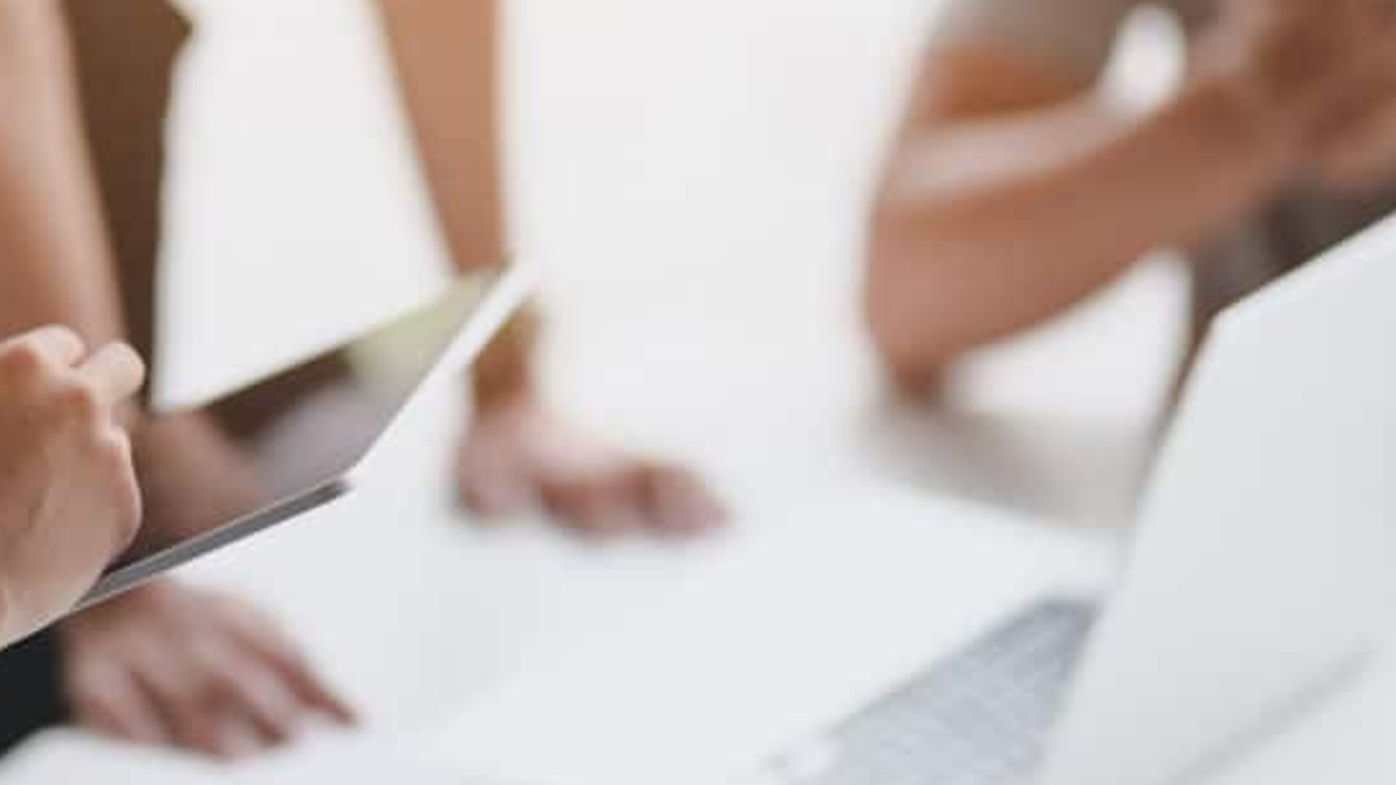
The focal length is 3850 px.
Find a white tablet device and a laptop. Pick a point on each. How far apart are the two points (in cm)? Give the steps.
White tablet device: at (304, 432), depth ≈ 108.9 cm
Laptop: at (1066, 627), depth ≈ 127.7 cm
Offset in the image plane ≈ 25.1 cm
Depth offset = 127.7 - 108.9 = 18.8 cm
Distance = sqrt(offset in the image plane^2 + depth offset^2) = sqrt(25.1^2 + 18.8^2) = 31.4 cm
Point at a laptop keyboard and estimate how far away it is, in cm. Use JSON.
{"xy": [953, 722], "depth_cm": 121.2}
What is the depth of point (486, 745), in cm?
120.9
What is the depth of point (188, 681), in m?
1.23
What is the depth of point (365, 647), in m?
1.29
